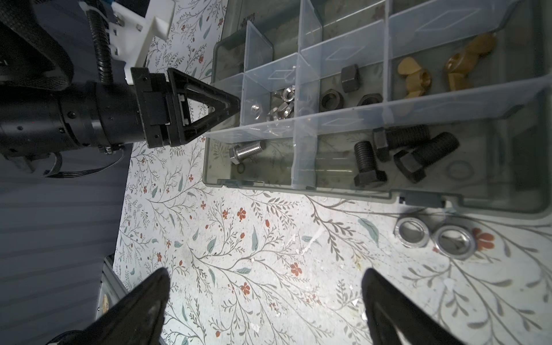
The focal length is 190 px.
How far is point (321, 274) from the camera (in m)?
0.212
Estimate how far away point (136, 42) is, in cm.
18.7
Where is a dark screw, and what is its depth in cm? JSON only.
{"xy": [371, 177], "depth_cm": 16.9}
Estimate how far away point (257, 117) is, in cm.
25.2
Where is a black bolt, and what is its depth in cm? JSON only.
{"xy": [392, 138], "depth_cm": 16.7}
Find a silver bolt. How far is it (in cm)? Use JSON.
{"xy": [256, 147], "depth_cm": 26.4}
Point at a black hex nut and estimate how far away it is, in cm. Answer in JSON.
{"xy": [349, 72], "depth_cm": 19.0}
